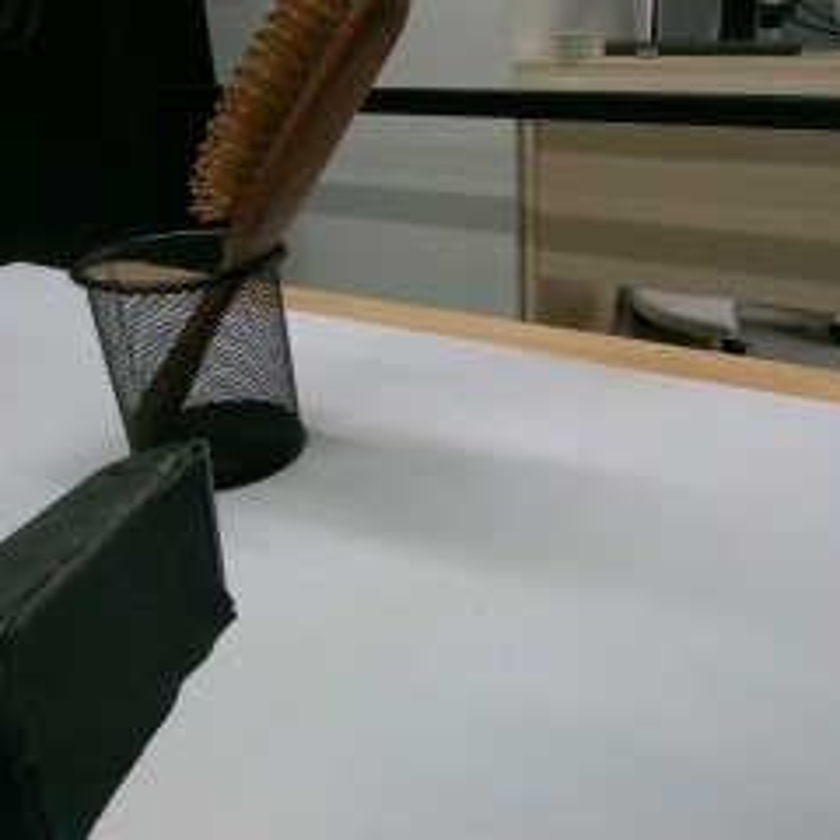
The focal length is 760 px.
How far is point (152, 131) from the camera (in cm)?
147.3
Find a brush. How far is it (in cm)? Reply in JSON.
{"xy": [320, 50], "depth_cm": 27.0}
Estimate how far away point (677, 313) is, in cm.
197.4
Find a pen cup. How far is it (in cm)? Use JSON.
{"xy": [190, 323], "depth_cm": 31.2}
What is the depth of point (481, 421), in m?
0.399
